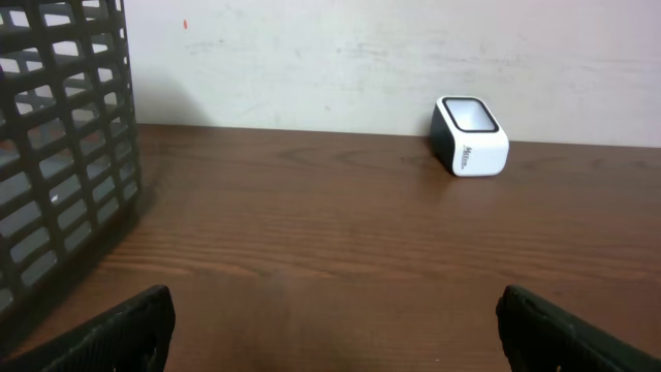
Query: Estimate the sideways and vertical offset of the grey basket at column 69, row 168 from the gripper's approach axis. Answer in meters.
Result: 0.198 meters to the left and 0.026 meters down
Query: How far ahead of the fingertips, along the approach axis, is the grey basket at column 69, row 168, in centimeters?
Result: roughly 15.9 centimeters
